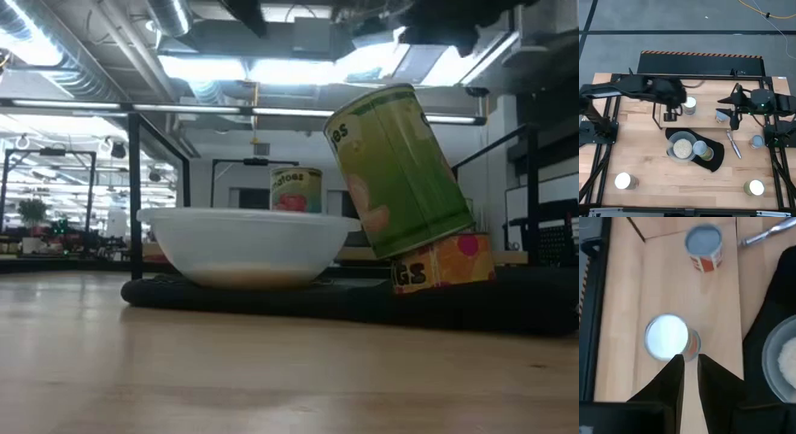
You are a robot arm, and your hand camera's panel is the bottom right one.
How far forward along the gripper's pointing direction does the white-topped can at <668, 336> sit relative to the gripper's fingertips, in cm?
Close to 15.6 cm.

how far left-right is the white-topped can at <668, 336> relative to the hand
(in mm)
From here, 14 mm to the left.

